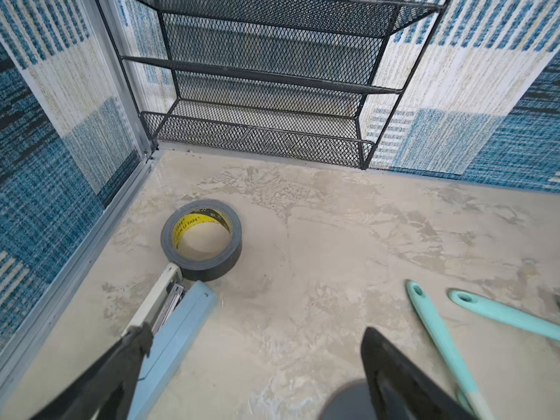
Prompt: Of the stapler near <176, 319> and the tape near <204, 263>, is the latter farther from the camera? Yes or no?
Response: yes

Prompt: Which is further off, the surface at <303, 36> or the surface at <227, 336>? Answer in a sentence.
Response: The surface at <303, 36> lies farther out.

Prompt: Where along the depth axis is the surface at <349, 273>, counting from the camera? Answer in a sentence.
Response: Its depth is about 32.1 cm.

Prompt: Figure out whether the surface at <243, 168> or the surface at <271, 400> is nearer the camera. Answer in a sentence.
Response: It looks like the surface at <271, 400> is nearer.

